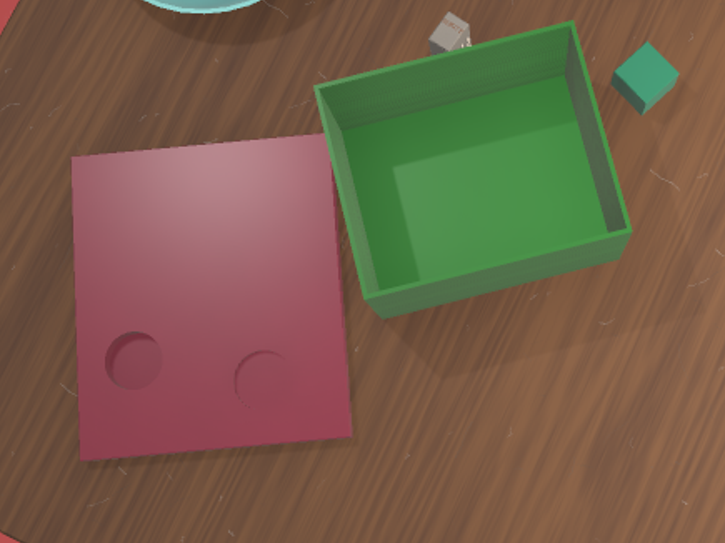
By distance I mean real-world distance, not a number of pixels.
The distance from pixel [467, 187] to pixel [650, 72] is 14.2 cm.
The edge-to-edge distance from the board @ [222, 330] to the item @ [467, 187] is 0.4 cm.
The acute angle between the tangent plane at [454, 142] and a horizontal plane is 0 degrees.
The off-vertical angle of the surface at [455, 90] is 0 degrees.
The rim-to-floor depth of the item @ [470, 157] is 10.1 cm.
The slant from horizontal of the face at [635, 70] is 0 degrees.
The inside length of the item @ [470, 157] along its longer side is 15.6 cm.
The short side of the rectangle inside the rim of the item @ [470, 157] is 12.8 cm.
